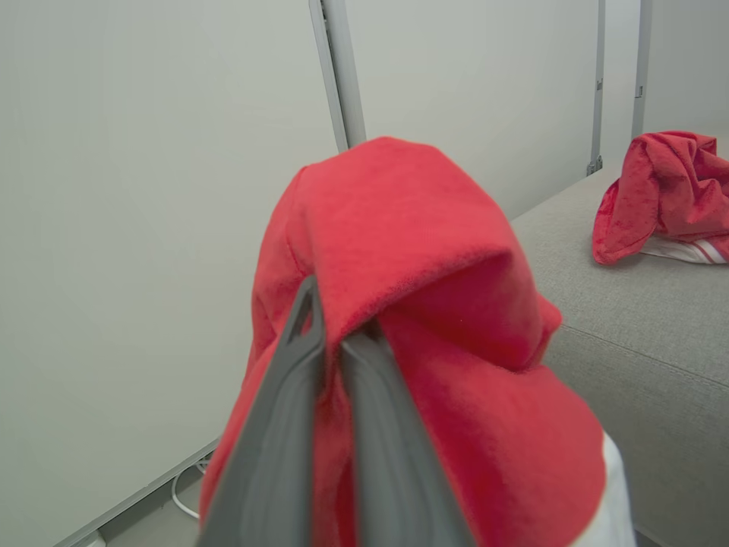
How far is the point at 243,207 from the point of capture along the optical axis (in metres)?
0.64

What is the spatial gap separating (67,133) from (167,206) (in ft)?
0.52

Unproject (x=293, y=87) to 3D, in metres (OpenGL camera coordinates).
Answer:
(-0.125, 0.331, -0.643)

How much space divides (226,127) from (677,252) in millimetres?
651

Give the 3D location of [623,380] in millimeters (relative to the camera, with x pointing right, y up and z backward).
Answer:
(264, -109, -392)

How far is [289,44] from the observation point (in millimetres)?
620

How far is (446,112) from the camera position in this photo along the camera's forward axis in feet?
2.92

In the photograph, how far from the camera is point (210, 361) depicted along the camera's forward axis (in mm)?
675

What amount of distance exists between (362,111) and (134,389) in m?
0.67

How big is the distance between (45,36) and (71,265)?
0.30 m

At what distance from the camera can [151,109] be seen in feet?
1.69

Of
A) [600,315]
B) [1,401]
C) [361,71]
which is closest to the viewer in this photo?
[600,315]

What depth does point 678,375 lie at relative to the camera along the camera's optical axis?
1.183 feet

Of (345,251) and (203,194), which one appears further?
(203,194)

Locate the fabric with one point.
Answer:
[417, 303]

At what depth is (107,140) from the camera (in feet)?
1.60

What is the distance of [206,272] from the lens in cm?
62.8

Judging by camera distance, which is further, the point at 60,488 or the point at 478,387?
the point at 60,488
